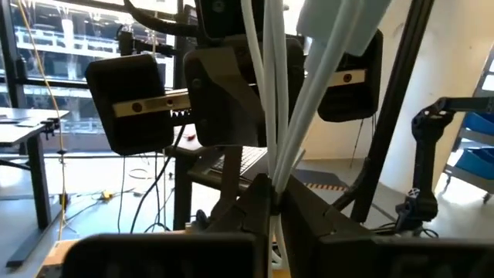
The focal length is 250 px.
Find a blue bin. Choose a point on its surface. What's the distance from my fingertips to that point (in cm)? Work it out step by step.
Where the fingertips would meet: pixel (272, 185), depth: about 11.0 cm
Blue bin: pixel (475, 161), depth: about 292.2 cm
Ahead = object depth - fingertip depth = 292.2 - 11.0 = 281.2 cm
Right of the fingertips: about 266.8 cm
Down from the fingertips: about 22.0 cm
Total distance = sqrt(ahead^2 + right^2 + down^2) = sqrt(281.2^2 + 266.8^2 + 22.0^2) = 388.3 cm
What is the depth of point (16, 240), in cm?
165.7
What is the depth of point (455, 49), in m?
2.592
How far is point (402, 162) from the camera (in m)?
3.165
